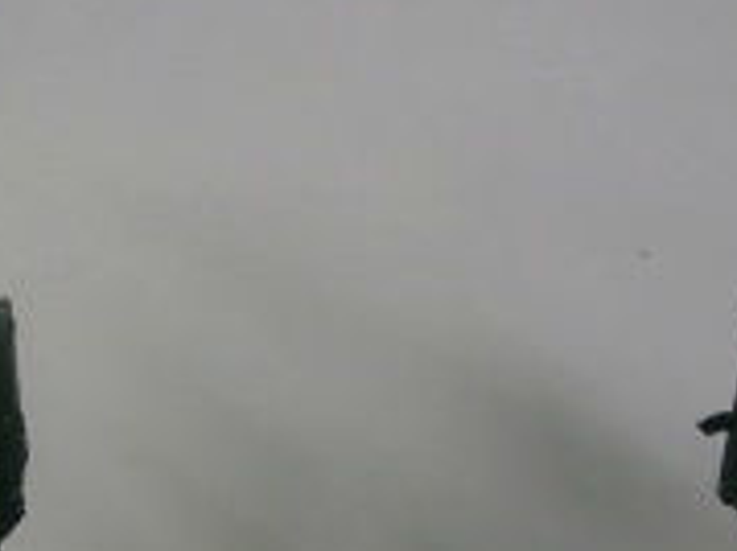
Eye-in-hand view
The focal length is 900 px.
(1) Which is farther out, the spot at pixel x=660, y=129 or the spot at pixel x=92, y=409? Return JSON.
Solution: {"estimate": "spot at pixel x=660, y=129"}
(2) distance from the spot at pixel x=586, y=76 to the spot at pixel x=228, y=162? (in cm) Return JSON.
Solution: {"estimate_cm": 10.1}
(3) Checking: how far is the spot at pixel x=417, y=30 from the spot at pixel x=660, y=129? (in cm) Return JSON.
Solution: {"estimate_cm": 7.4}
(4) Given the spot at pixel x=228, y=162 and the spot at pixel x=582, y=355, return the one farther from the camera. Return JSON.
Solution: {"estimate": "spot at pixel x=228, y=162"}
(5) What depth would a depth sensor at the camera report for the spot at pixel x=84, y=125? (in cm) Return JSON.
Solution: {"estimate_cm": 24.9}
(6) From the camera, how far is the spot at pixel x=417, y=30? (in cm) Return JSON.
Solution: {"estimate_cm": 26.7}
